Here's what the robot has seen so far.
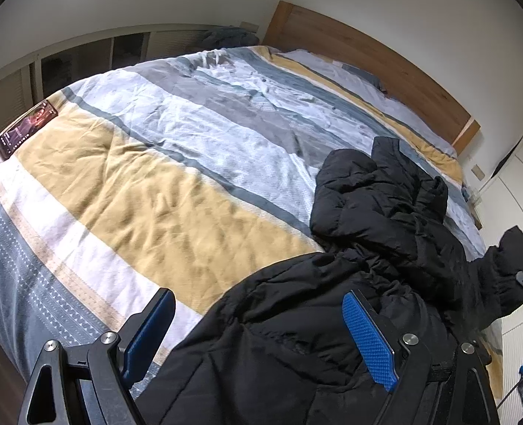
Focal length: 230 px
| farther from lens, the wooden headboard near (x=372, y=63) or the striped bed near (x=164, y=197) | wooden headboard |
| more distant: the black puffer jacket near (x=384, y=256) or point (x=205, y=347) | black puffer jacket near (x=384, y=256) |
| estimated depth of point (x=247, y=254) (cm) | 28.0 |
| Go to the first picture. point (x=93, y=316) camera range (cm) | 16.3 |
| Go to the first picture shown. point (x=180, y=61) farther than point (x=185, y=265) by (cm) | 39.2 |
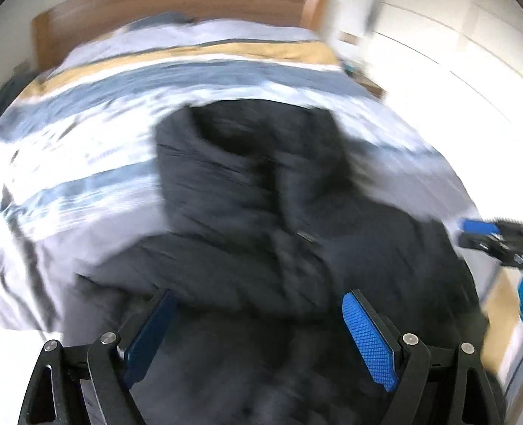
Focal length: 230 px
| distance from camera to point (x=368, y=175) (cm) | 42.3 |
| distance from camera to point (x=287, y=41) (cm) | 94.4 |
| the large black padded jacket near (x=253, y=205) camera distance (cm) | 25.9 |
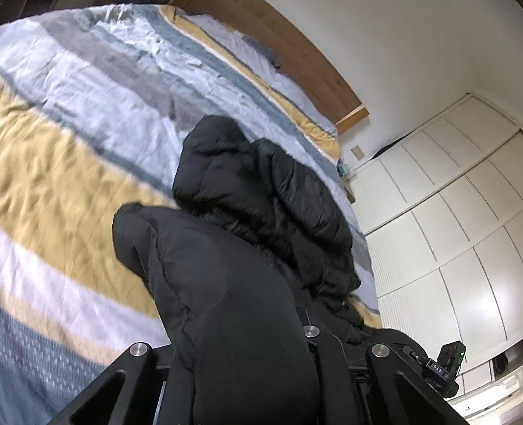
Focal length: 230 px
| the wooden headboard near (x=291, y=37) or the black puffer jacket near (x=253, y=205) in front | black puffer jacket |
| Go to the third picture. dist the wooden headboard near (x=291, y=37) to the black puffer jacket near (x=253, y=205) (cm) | 170.6 |
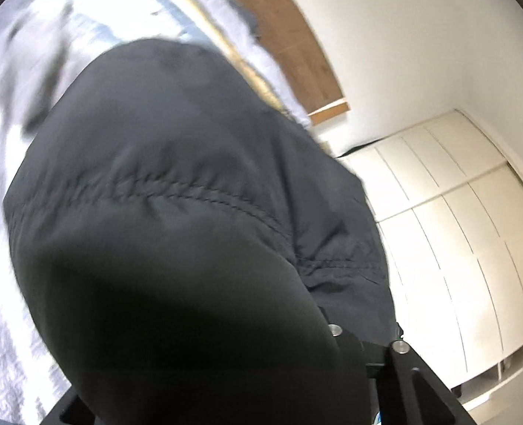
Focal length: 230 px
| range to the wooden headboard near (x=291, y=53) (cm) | 125.8 |
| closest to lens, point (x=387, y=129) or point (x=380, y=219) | point (x=380, y=219) |
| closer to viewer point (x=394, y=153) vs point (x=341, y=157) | point (x=394, y=153) |
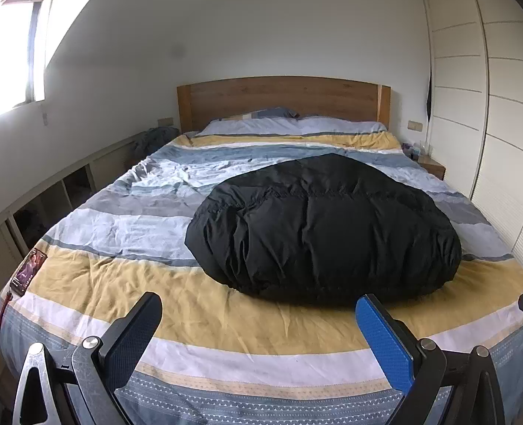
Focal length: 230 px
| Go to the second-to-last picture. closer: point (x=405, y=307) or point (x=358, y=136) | point (x=405, y=307) |
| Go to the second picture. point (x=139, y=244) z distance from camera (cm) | 19.8 |
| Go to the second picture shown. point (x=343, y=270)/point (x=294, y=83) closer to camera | point (x=343, y=270) |
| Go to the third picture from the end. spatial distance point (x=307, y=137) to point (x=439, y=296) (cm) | 139.6 |
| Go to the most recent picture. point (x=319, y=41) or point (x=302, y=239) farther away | point (x=319, y=41) |
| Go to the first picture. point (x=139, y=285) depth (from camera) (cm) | 21.0 |
